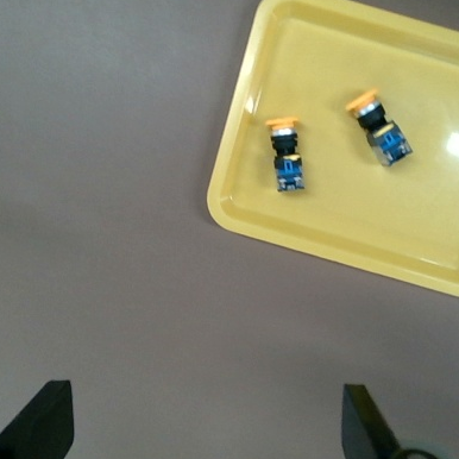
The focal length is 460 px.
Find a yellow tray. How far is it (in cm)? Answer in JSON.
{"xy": [431, 219], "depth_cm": 52.4}
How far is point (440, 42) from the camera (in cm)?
47.2
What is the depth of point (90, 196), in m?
0.543
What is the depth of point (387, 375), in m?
0.556
